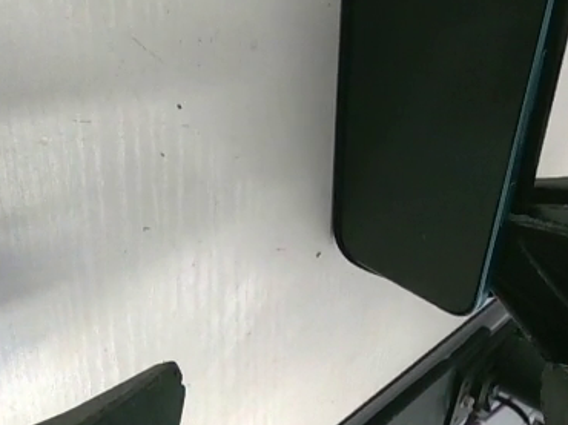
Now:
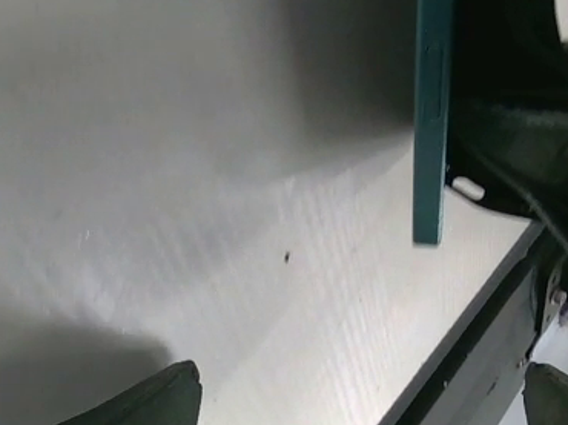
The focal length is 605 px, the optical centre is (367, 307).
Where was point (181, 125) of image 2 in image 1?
[300, 145]
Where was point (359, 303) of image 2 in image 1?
[342, 320]
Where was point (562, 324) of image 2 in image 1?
out of view
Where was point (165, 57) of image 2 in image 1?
[307, 106]
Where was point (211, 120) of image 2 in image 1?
[312, 149]
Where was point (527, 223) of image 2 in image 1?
[455, 327]
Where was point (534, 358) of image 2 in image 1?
out of view
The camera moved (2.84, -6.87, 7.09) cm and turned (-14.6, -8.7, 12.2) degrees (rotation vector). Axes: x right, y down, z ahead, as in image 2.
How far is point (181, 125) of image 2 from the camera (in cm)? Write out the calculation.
Match in image 1: (300, 145)
Lens distortion: small
With the camera's turn undone = (300, 145) rotated by (14.6, 8.7, -12.2) degrees = (336, -22)
Shift in x = 336 - 181 = 155 px
Pixels from centre = 336 - 367 = -31 px
Depth = (focal length * move right - pixels from centre * move ahead) / shift = (605 * 2.84 - (-31) * 7.09) / 155 = (1718.2 - (-219.79)) / 155 = 1937.99 / 155 = 12.5 cm
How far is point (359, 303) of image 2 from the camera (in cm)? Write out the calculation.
Match in image 1: (342, 320)
Lens distortion: small
With the camera's turn undone = (342, 320) rotated by (14.6, 8.7, -12.2) degrees = (421, 159)
Shift in y = 159 - 303 = -144 px
Pixels from centre = 159 - 307 = -148 px
Depth = (focal length * move down - pixels from centre * move ahead) / shift = (605 * (-6.87) - (-148) * 7.09) / (-144) = (-4156.35 - (-1049.32)) / (-144) = -3107.03 / (-144) = 21.6 cm
